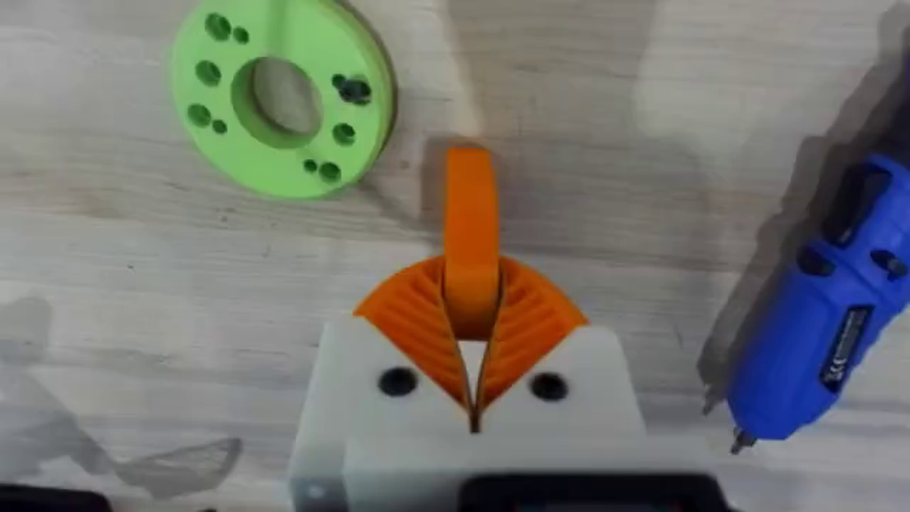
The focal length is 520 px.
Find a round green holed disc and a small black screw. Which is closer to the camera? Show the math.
Round green holed disc: pixel (289, 164), depth ~ 22.6 cm
Small black screw: pixel (400, 377), depth ~ 15.0 cm
Comparison: 15.0 < 22.6
Closer: small black screw
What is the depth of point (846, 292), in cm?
22.2
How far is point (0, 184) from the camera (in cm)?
26.0
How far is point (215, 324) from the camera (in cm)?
30.1
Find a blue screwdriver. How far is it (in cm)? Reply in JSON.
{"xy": [842, 293], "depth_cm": 22.3}
